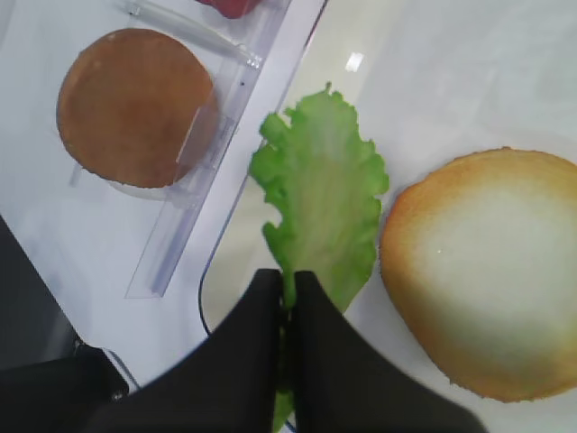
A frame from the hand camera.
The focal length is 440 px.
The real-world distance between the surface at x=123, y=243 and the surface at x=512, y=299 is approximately 30 cm.
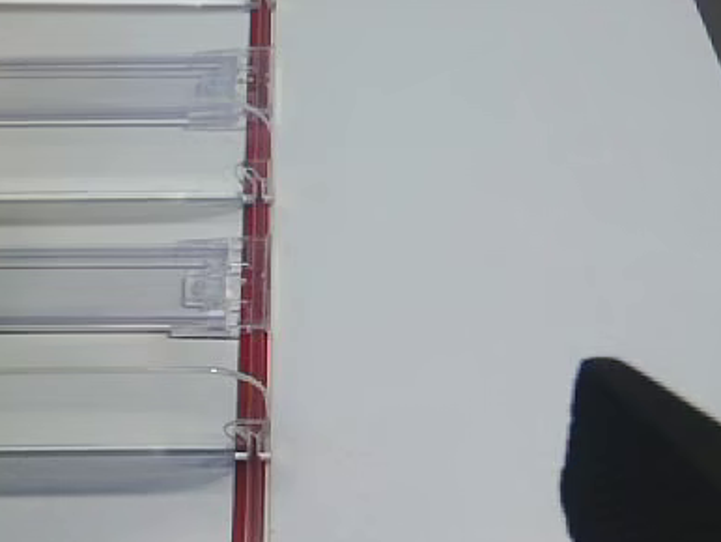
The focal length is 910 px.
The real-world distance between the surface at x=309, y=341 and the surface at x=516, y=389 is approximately 7 cm.
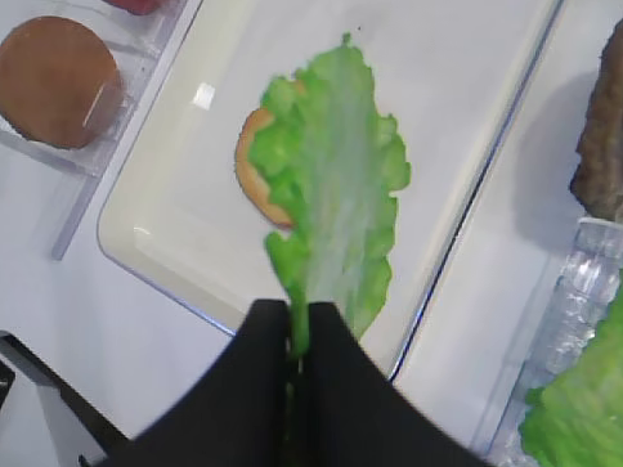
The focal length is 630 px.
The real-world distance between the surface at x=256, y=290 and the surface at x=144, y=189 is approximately 13 cm.
